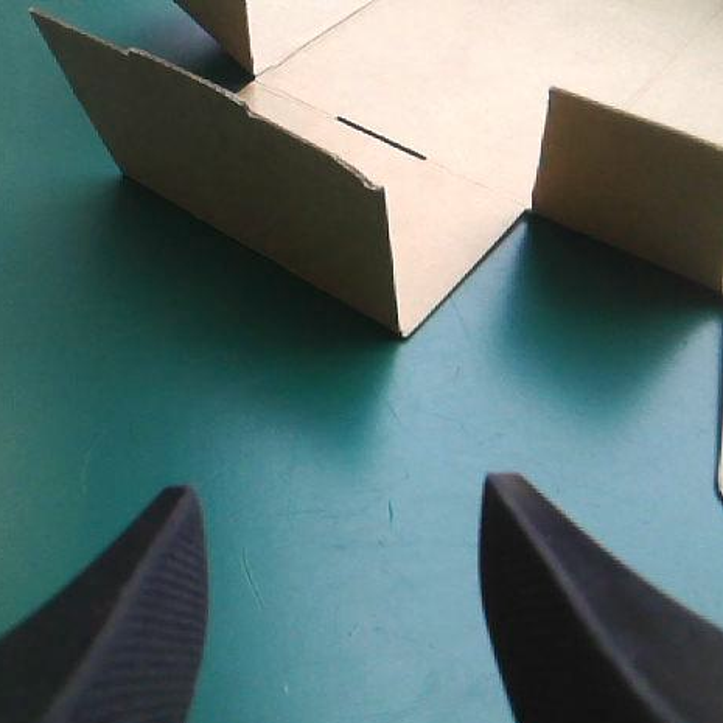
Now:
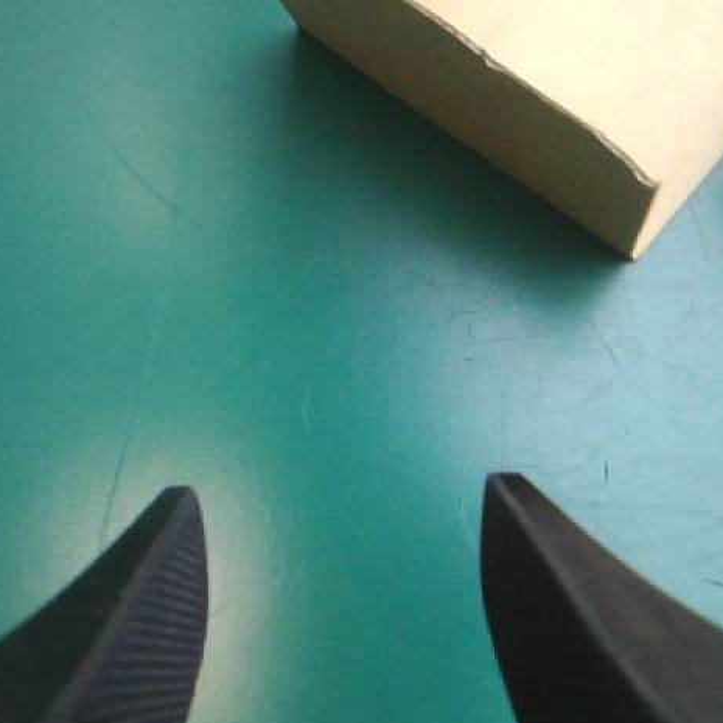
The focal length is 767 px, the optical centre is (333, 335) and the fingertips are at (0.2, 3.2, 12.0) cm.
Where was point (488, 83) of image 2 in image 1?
[255, 140]
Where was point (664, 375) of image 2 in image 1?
[438, 425]
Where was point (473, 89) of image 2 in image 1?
[249, 161]
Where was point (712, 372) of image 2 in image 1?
[481, 421]
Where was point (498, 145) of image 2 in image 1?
[282, 236]
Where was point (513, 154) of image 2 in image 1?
[292, 238]
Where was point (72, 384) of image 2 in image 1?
out of view
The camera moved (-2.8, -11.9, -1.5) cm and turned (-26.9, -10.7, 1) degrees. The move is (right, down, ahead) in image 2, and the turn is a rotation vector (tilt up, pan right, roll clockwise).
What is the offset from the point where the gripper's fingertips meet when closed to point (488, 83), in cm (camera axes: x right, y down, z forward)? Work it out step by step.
In image 1: (255, 140)
Lens distortion: small
Corrected for the turn = (255, 140) rotated by (26.9, 10.7, -1) degrees = (392, -335)
Disparity in y = -335 − 83 = -418 px
Pixels from centre = -335 − 335 = -670 px
Depth = (focal length × move down − pixels from centre × move ahead) / disparity = (767 × (-11.9) − (-670) × (-1.5)) / (-418) = (-9127.3 − 1005) / (-418) = -10132.3 / (-418) = 24.2 cm
Right of the camera = (x − centre x) × depth / focal length = (488 − 333) × 24.2 / 767 = 4.9 cm
Down from the camera = (y − centre y) × depth / focal length = (83 − 335) × 24.2 / 767 = -8.0 cm
From the fingertips = (right, down, depth) − fingertips = (4.9, -8.0, 24.2) − (0.2, 3.2, 12.0) = (4.7, -11.2, 12.2) cm
Between the fingers? no
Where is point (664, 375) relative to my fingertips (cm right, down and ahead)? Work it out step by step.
In image 1: (438, 425)
Lens distortion: small
Corrected for the turn = (438, 425) rotated by (26.9, 10.7, -1) degrees = (602, 43)
Disparity in y = 43 − 375 = -332 px
Pixels from centre = 43 − 335 = -292 px
Depth = (focal length × move down − pixels from centre × move ahead) / disparity = (767 × (-11.9) − (-292) × (-1.5)) / (-332) = (-9127.3 − 438) / (-332) = -9565.3 / (-332) = 28.8 cm
Right of the camera = (x − centre x) × depth / focal length = (664 − 333) × 28.8 / 767 = 12.4 cm
Down from the camera = (y − centre y) × depth / focal length = (375 − 335) × 28.8 / 767 = 1.5 cm
From the fingertips = (right, down, depth) − fingertips = (12.4, 1.5, 28.8) − (0.2, 3.2, 12.0) = (12.2, -1.7, 16.8) cm
Between the fingers? no
